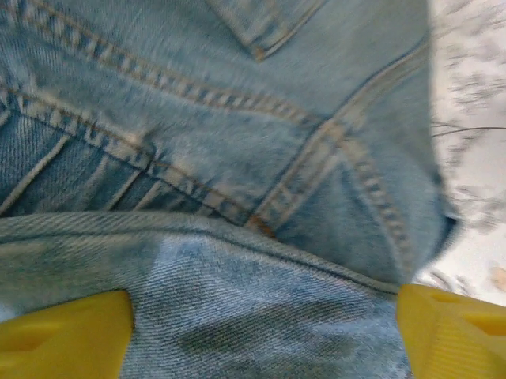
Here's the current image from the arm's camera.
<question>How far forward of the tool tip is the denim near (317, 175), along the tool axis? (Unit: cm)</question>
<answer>About 6.3 cm.</answer>
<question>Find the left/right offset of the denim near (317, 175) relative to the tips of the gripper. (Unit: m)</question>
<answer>0.027 m right, approximately.</answer>
